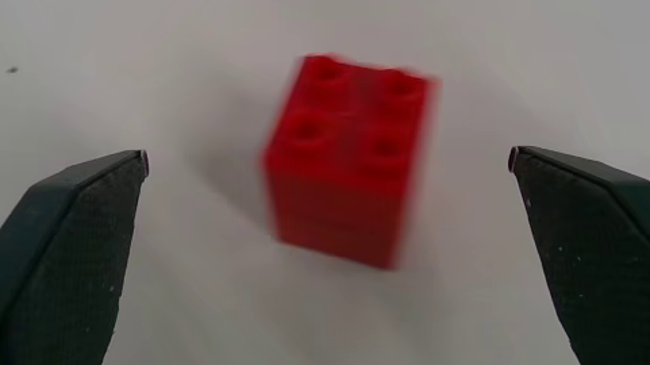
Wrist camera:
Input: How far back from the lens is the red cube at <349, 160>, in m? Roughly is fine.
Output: 0.11
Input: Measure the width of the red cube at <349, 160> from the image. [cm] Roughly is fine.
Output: 3
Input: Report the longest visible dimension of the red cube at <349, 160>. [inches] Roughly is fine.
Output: 2
